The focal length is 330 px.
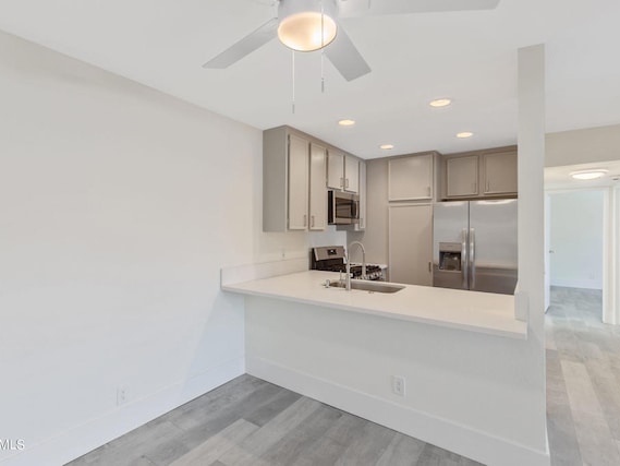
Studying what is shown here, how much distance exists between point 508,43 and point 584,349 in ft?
12.0

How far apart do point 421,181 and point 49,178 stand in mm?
3683

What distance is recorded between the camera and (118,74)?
205cm

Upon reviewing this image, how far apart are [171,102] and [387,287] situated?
2297 mm

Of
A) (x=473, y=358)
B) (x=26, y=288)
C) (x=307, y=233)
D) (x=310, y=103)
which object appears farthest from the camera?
(x=307, y=233)

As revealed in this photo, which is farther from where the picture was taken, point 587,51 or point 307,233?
point 307,233

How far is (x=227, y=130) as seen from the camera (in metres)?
2.84

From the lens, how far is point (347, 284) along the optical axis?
2695 mm

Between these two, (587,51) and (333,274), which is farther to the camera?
(333,274)

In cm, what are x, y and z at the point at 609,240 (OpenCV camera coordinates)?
(417, 11, 477)

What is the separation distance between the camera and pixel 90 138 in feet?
6.37

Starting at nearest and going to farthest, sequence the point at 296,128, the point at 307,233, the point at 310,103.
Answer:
the point at 310,103, the point at 296,128, the point at 307,233

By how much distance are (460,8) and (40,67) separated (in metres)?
2.08

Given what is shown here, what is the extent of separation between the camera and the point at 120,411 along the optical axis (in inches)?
82.2

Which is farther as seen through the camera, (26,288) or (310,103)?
(310,103)

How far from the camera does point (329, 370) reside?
8.48 feet

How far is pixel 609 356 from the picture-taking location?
3.59 metres

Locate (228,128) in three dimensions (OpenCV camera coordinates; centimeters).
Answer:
(-73, -92, 284)

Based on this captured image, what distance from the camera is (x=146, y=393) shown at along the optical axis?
224 centimetres

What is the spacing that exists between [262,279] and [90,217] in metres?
1.58

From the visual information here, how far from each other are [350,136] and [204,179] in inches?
64.2

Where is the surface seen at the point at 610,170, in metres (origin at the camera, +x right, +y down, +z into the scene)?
(3.26, -0.67, 3.71)

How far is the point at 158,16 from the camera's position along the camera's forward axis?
58.0 inches
